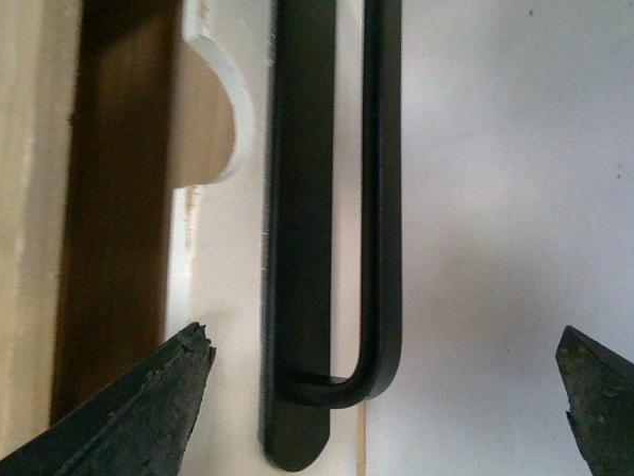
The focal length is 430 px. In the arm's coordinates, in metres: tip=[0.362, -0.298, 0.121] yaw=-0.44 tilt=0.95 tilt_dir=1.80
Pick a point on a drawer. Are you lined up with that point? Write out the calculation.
Drawer: at (382, 213)
Spot straight below the gripper: (379, 338)
Offset right in the image ≈ 0.005 m
Offset up in the image ≈ 0.029 m
Image right, in the arm's axes = (cos(yaw), sin(yaw)) = (cos(-0.44), sin(-0.44)) = (0.905, -0.426)
Image up, in the arm's axes = (-sin(yaw), cos(yaw)) = (0.426, 0.905)
Move = offset right × image right + offset up × image up = 0.005 × (0.905, -0.426) + 0.029 × (0.426, 0.905) = (0.017, 0.024) m
New position = tip + move = (0.362, -0.298) + (0.017, 0.024) = (0.379, -0.274) m
Length of the move = √(0.017² + 0.024²) = 0.029 m
Lined up (within 0.02 m)? 0.029 ≥ 0.02, so no
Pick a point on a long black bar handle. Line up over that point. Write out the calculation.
Long black bar handle: at (381, 192)
Spot straight below the gripper: (379, 338)
Offset right in the image ≈ 0.005 m
Offset up in the image ≈ 0.034 m
Image right, in the arm's axes = (cos(yaw), sin(yaw)) = (cos(-0.44), sin(-0.44)) = (0.905, -0.426)
Image up, in the arm's axes = (-sin(yaw), cos(yaw)) = (0.426, 0.905)
Move = offset right × image right + offset up × image up = 0.005 × (0.905, -0.426) + 0.034 × (0.426, 0.905) = (0.019, 0.029) m
New position = tip + move = (0.362, -0.298) + (0.019, 0.029) = (0.381, -0.269) m
Length of the move = √(0.019² + 0.029²) = 0.035 m
Lined up before moving (within 0.02 m)? 0.035 ≥ 0.02, so no
